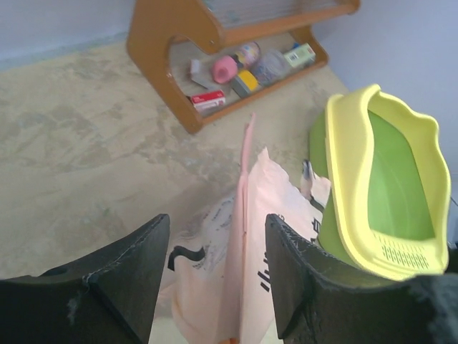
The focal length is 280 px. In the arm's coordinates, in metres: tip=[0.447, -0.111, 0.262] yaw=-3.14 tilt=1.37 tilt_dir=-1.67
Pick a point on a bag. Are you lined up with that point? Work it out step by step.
Bag: pixel (223, 315)
Spot straight below the gripper: (135, 283)
Error right in the image ≈ 0.018 m
Error up in the image ≈ -0.044 m
Image right, in the arm's axes = (cos(yaw), sin(yaw)) = (cos(-3.14), sin(-3.14)) = (-1.000, -0.002)
Image up, in the arm's axes = (-sin(yaw), cos(yaw)) = (0.002, -1.000)
Move = error right × image right + error up × image up = 0.018 × (-1.000, -0.002) + (-0.044) × (0.002, -1.000) = (-0.018, 0.044) m
Target = tip + move = (0.447, -0.111) + (-0.018, 0.044) = (0.429, -0.067) m
Length of the move = √((-0.018)² + 0.044²) = 0.048 m
Lined up (within 0.02 m)? 0.048 ≥ 0.02, so no
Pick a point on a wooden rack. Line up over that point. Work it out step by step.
Wooden rack: pixel (215, 25)
Spot straight below the gripper: (135, 283)
Error right in the image ≈ 0.017 m
Error up in the image ≈ 0.268 m
Image right, in the arm's axes = (cos(yaw), sin(yaw)) = (cos(-3.14), sin(-3.14)) = (-1.000, -0.002)
Image up, in the arm's axes = (-sin(yaw), cos(yaw)) = (0.002, -1.000)
Move = error right × image right + error up × image up = 0.017 × (-1.000, -0.002) + 0.268 × (0.002, -1.000) = (-0.016, -0.268) m
Target = tip + move = (0.447, -0.111) + (-0.016, -0.268) = (0.431, -0.379) m
Length of the move = √((-0.016)² + (-0.268)²) = 0.268 m
Lined up before moving (within 0.02 m)? 0.268 ≥ 0.02, so no
